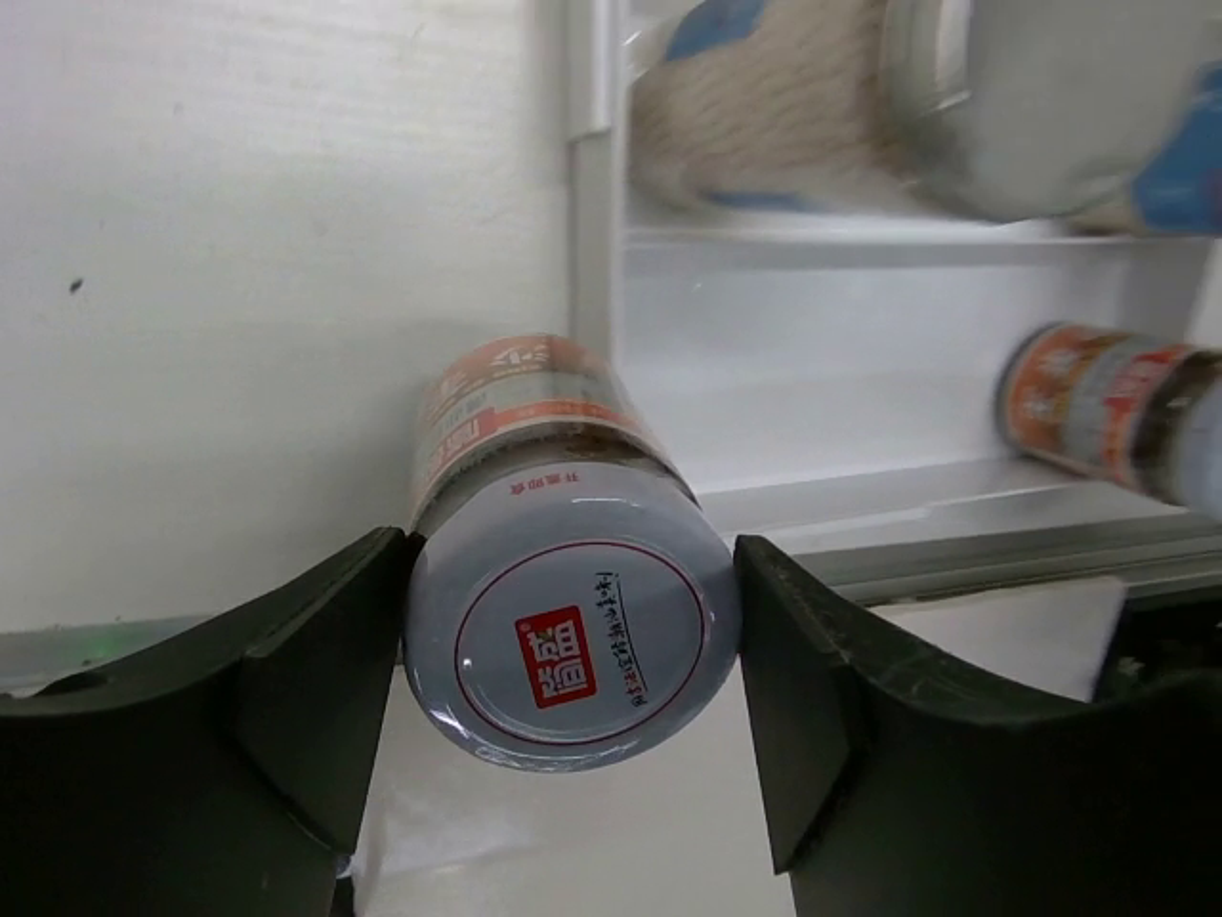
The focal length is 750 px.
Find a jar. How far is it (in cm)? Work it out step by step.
Pixel: (569, 629)
Edges: (425, 546), (732, 564)
Apparent span = sqrt((732 - 425)^2 + (564 - 546)^2) = 308 px
Real span ≈ 5.4 cm
Distance from the camera = focal length * real span / apparent span = 750 * 5.4 / 308 = 13.1 cm
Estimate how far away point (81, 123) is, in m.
0.209
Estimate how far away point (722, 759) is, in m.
0.358
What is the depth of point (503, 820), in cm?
32.9
